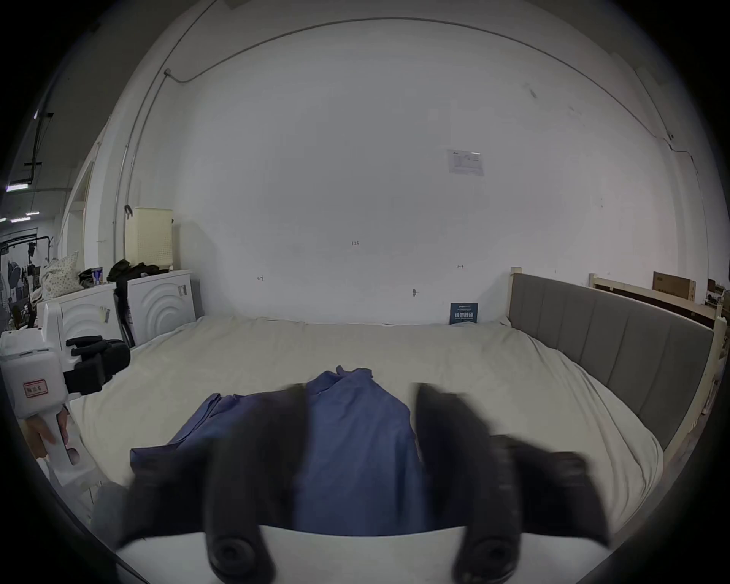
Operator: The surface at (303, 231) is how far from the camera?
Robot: Looks like 123.1 cm.
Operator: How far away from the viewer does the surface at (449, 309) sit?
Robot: The depth is 121.4 cm.
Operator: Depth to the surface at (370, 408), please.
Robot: Somewhere near 49.4 cm.
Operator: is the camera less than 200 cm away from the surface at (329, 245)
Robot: Yes
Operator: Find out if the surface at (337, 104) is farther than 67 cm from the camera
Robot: Yes
